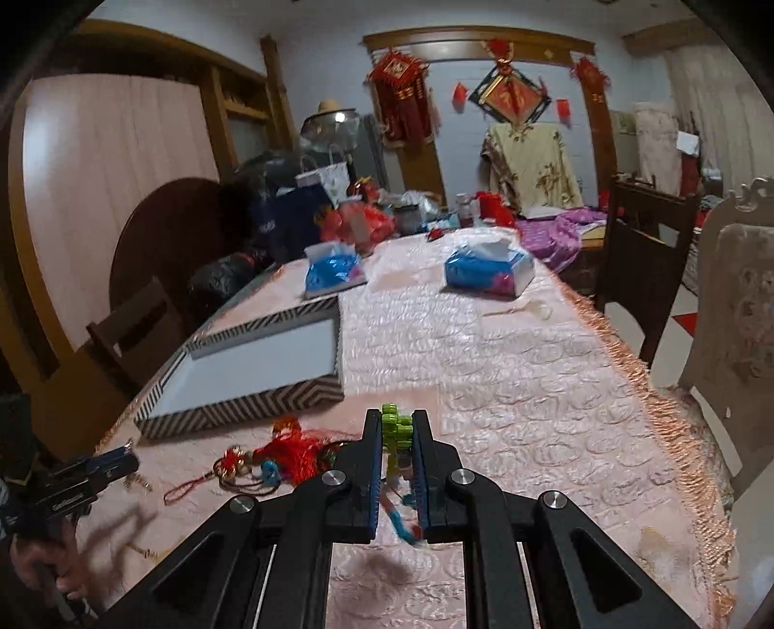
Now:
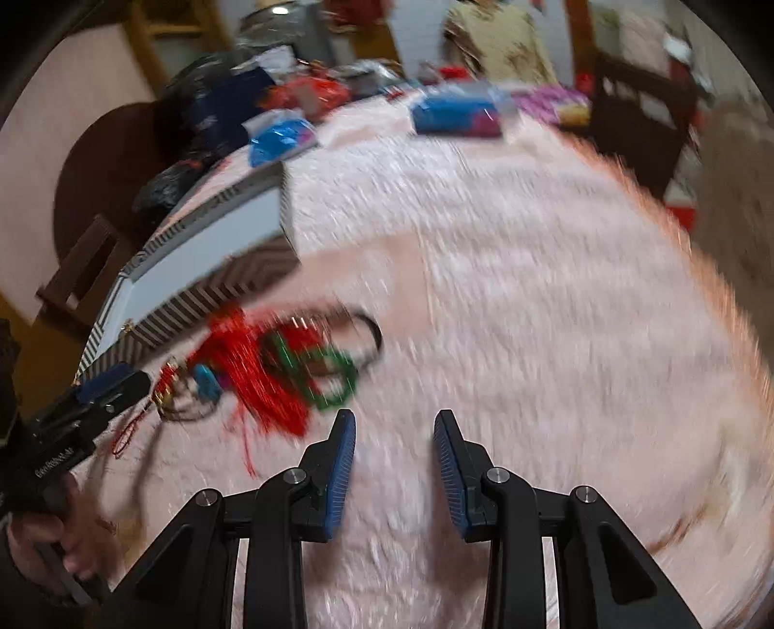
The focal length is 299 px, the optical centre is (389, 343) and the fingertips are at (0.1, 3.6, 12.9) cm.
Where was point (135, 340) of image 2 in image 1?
[203, 415]
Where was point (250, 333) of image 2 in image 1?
[308, 446]
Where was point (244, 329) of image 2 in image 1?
[303, 442]
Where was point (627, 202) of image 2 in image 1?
[605, 362]
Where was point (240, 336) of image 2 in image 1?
[300, 446]
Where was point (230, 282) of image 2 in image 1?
[291, 399]
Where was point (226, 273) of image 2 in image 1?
[289, 392]
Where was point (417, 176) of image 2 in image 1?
[441, 332]
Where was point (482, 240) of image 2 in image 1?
[482, 402]
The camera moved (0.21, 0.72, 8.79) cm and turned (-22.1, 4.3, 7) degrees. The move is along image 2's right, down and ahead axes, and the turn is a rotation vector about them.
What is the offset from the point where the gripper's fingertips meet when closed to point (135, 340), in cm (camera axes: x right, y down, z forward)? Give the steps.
Match in image 1: (203, 415)
Lens distortion: too large to triangulate
Depth by eye ≈ 20.8 cm
Right of the camera ≈ -24.1 cm
Down from the camera ≈ -0.3 cm
Offset = (right, down, depth) − fingertips = (-24.1, -0.3, 20.8) − (0.1, 3.6, 12.9) = (-24.2, -3.9, 7.9) cm
Between the fingers? no
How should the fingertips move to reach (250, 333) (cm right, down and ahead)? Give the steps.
Match in image 1: (308, 446)
Lens distortion: too large to triangulate
Depth by eye ≈ 17.7 cm
Right of the camera ≈ -8.9 cm
Down from the camera ≈ -0.7 cm
Offset = (right, down, depth) − fingertips = (-8.9, -0.7, 17.7) − (0.1, 3.6, 12.9) = (-9.0, -4.3, 4.8) cm
Between the fingers? no
